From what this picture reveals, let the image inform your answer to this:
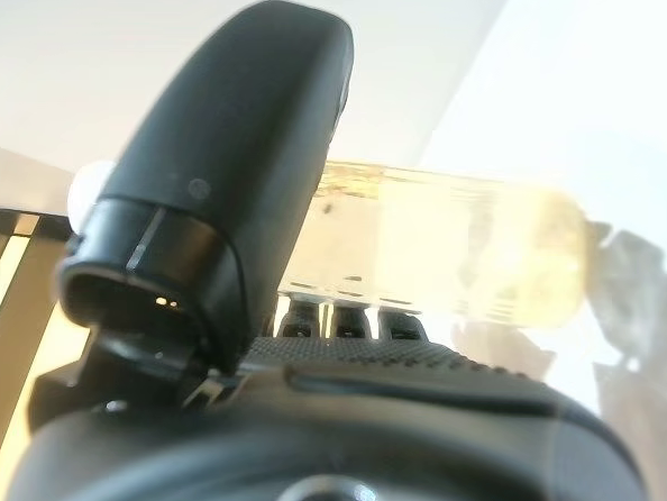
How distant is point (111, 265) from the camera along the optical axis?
0.046 m

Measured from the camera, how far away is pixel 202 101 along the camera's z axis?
56mm

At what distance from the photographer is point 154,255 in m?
0.047

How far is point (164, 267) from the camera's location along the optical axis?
1.83 inches

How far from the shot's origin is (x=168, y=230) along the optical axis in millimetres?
48

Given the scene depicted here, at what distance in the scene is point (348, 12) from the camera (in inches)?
9.48

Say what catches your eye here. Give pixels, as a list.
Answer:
- bottle (471, 251)

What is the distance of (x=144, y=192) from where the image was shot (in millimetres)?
48

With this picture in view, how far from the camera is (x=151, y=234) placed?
0.155 feet
